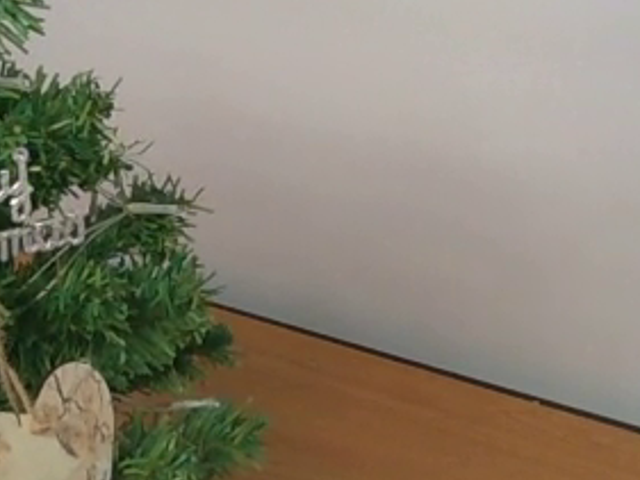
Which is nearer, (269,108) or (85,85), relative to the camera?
(85,85)

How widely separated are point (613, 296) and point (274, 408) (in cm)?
28.2

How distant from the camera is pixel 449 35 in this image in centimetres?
66.5

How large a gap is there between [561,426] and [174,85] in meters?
0.43

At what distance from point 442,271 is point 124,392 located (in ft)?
1.33

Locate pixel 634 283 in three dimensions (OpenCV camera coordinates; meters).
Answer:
(0.239, 0.033, 0.694)

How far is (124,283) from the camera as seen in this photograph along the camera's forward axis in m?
0.37

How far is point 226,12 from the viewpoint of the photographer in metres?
0.73

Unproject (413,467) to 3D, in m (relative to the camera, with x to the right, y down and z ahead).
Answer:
(0.069, 0.171, 0.668)

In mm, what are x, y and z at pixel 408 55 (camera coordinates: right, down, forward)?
(66, -139, 685)

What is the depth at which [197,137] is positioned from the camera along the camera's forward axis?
2.630 feet

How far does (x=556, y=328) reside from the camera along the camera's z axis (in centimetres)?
74.0

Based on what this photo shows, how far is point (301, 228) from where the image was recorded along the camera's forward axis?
0.80 metres

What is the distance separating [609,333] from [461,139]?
0.20 meters

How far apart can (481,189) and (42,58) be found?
430 mm

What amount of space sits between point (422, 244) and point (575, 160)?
14.7 centimetres

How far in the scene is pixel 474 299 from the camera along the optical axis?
0.76 metres

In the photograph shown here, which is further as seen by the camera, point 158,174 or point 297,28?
point 158,174

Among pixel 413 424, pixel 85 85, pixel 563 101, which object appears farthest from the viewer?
pixel 413 424

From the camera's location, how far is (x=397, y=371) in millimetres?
770

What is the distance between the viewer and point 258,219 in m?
0.82

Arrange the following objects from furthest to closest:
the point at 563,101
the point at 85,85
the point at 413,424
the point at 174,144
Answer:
the point at 174,144, the point at 413,424, the point at 563,101, the point at 85,85

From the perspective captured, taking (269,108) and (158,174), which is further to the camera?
(158,174)
